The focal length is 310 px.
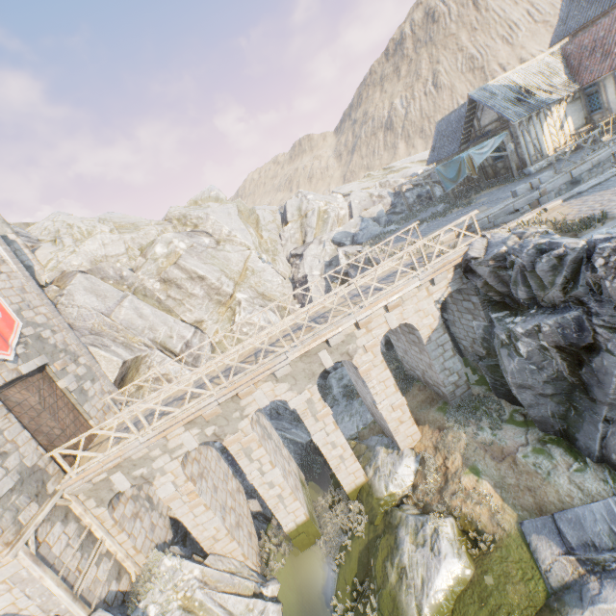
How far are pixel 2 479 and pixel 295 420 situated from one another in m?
14.8

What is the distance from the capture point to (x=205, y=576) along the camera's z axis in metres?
11.5

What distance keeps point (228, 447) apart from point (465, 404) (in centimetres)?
1014

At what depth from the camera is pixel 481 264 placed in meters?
11.5

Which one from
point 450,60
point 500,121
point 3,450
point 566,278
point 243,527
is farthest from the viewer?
point 450,60

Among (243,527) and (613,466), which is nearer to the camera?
(613,466)

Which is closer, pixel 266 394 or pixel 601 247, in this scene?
pixel 601 247

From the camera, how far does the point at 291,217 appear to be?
33.6 meters

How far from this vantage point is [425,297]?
500 inches

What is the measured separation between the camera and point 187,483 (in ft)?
38.9

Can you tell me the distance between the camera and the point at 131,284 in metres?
24.4

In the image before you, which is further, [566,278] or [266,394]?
[266,394]

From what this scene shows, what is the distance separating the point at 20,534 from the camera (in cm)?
902

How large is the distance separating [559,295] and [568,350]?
1724mm

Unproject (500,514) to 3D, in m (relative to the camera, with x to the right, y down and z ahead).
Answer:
(6.13, 6.56, 9.79)

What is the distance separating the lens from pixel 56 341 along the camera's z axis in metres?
14.6

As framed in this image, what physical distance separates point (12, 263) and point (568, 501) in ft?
78.2

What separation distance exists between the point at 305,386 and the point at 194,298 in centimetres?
1723

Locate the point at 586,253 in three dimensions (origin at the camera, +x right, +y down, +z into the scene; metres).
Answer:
(7.49, -1.46, 8.28)

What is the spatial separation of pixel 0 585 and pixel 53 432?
4717 millimetres

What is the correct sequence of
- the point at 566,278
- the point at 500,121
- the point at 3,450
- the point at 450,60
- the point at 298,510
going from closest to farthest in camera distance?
the point at 566,278 < the point at 3,450 < the point at 298,510 < the point at 500,121 < the point at 450,60

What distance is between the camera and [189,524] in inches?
479

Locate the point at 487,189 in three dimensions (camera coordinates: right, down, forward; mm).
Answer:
(13286, -8798, 22797)
